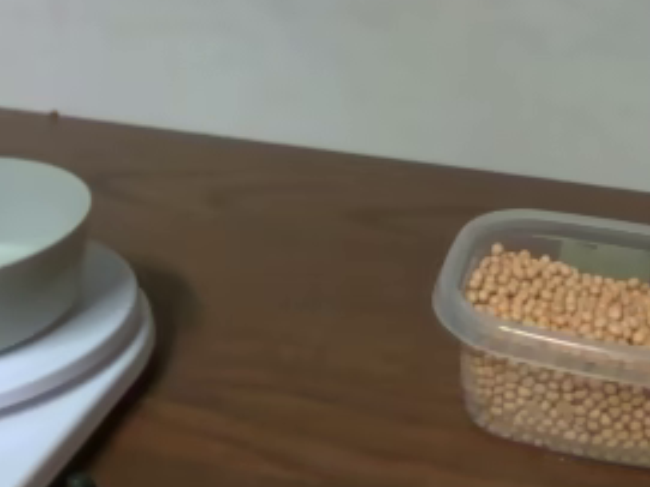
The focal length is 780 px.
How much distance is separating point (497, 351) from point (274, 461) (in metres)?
0.112

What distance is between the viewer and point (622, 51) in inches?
21.13

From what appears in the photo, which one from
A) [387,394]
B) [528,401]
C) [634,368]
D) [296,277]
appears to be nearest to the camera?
[634,368]

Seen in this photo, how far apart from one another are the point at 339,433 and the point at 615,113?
1.128 feet

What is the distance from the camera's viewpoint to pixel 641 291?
0.363 m

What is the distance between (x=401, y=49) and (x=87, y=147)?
254 millimetres

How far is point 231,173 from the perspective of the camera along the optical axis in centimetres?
61.0

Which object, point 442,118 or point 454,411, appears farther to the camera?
point 442,118

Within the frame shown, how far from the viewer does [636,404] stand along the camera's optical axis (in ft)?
0.990

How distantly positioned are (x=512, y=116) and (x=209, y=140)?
246 mm

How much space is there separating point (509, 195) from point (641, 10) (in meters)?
0.161

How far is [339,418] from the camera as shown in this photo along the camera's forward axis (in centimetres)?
36.7

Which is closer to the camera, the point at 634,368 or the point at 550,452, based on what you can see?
the point at 634,368

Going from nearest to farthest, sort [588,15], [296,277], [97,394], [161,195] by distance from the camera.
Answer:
[97,394] < [296,277] < [588,15] < [161,195]

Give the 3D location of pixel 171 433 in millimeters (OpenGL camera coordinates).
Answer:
(-66, -85, -365)

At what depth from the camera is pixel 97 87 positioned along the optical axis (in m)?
0.687

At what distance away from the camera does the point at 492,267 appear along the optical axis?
0.364 metres

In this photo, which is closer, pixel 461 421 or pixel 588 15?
pixel 461 421

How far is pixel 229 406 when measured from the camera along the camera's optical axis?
0.378 metres

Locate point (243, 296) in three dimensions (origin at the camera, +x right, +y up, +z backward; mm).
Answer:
(-44, -30, -462)

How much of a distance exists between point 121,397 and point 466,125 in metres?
0.338

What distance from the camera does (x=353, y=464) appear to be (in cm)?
34.1

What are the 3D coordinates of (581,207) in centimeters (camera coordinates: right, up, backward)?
(19.0, 2.7, -55.6)
